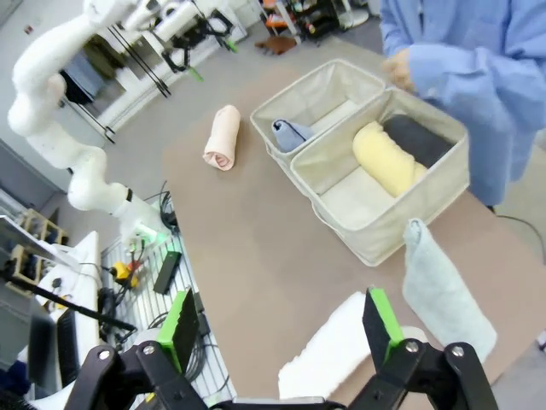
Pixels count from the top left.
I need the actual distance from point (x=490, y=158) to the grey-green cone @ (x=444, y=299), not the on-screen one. About 32.7 cm
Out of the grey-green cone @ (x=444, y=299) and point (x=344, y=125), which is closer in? The grey-green cone @ (x=444, y=299)
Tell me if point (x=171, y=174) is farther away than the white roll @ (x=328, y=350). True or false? True
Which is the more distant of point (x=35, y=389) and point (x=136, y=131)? Point (x=136, y=131)
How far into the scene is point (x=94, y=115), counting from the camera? About 401.1 cm
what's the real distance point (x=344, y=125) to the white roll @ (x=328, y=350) About 41.5 cm
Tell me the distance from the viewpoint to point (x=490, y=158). About 49.6 cm
